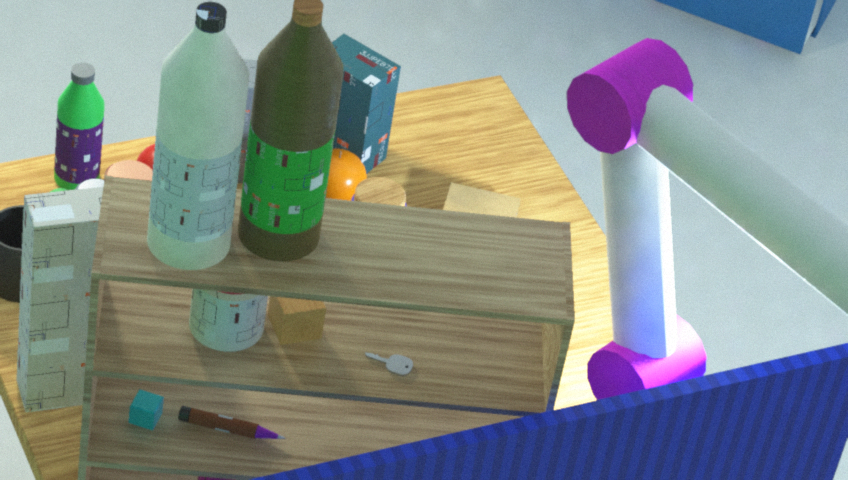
Point (397, 57) or the bottle at (79, 129), farther from camera?
A) point (397, 57) B) the bottle at (79, 129)
A) point (397, 57)
I want to know how far the block at (296, 319) is from the camera.
A) 1.46 m B) 2.96 m
B) 2.96 m
Measure the straight-line distance from point (23, 268) to the block at (296, 319).
A) 0.90 m B) 0.38 m C) 0.59 m
B) 0.38 m
Give the 3D distance separating the bottle at (79, 129) and the cube at (146, 409).
A) 0.57 m B) 0.28 m
A) 0.57 m
What depth would a depth sensor at the camera report for point (769, 378)?
A) 3.01 m B) 4.38 m
A) 3.01 m
I want the depth gap: how far behind point (59, 407) is point (730, 18)?
A) 0.65 m B) 1.32 m C) 1.89 m D) 0.92 m
C) 1.89 m
distance from camera to point (86, 115)?
A) 3.47 m B) 0.58 m C) 1.91 m D) 1.06 m
A) 3.47 m
6.5 m: is the cube at (146, 409) farther than that from the camera?
A) Yes B) No
B) No
